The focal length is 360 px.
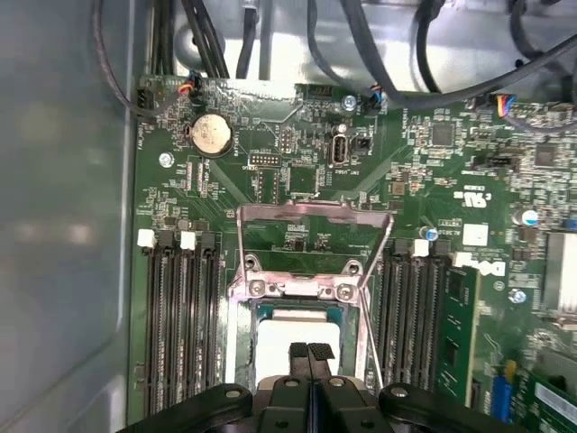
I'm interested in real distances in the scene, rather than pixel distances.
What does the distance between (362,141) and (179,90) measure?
0.308ft

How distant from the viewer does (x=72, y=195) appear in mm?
138

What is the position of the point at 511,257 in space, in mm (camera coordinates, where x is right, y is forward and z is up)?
(126, 198, -20)

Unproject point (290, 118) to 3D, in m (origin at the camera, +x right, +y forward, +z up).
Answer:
(0.002, 0.191, 0.055)

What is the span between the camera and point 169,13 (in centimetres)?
20.1

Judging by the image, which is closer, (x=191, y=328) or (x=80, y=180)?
(x=80, y=180)

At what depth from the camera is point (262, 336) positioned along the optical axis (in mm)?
187

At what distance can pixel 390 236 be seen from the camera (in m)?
0.196

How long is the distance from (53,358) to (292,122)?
150mm

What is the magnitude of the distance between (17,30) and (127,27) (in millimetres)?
81

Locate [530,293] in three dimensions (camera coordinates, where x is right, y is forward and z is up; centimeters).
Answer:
(13.8, 20.0, -4.1)

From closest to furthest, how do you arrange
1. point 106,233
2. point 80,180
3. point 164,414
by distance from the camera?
1. point 164,414
2. point 80,180
3. point 106,233

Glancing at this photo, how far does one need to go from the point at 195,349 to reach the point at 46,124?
0.129m

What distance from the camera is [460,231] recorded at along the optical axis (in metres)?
0.197

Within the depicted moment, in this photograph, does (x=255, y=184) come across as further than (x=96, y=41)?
Yes

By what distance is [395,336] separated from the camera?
0.643ft

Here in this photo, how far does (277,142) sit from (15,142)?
11.6cm

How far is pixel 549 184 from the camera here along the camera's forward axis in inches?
7.75

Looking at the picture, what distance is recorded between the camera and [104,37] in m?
0.154

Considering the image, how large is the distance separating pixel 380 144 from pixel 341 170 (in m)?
0.026

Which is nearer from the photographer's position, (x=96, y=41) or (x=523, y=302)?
(x=96, y=41)

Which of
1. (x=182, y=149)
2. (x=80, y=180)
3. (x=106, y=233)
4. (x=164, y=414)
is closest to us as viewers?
(x=164, y=414)

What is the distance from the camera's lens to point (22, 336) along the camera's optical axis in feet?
0.373
